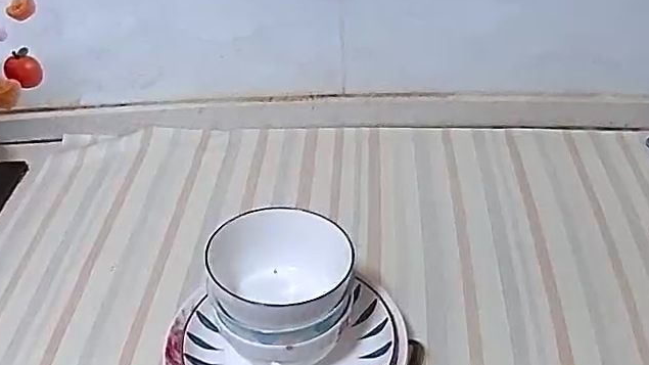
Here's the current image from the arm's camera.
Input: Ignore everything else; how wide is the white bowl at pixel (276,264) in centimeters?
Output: 11.4
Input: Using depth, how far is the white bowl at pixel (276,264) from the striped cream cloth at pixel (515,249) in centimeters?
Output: 27.5
